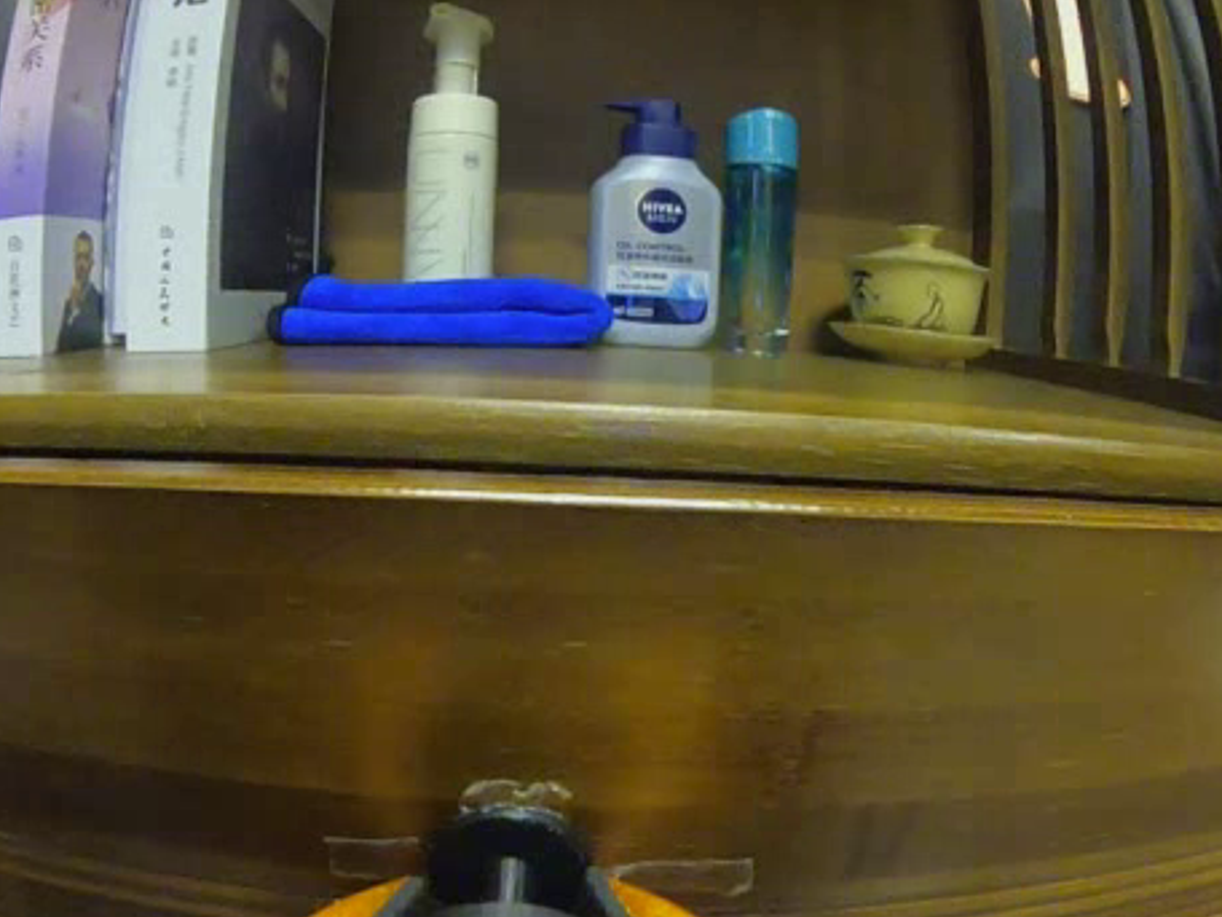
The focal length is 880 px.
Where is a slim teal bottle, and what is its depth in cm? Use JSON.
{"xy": [757, 130], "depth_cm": 35.9}
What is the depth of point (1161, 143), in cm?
26.3
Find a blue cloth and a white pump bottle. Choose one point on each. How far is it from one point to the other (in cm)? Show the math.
Blue cloth: pixel (531, 312), depth ~ 33.5 cm
White pump bottle: pixel (459, 116), depth ~ 35.7 cm
Offset across the image ~ 12.4 cm
Depth offset = 35.7 - 33.5 = 2.2 cm
Straight-line distance = sqrt(offset across the image**2 + depth offset**2) = sqrt(12.4**2 + 2.2**2) = 12.6 cm
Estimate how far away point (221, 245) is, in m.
0.30
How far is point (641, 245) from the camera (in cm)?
36.6
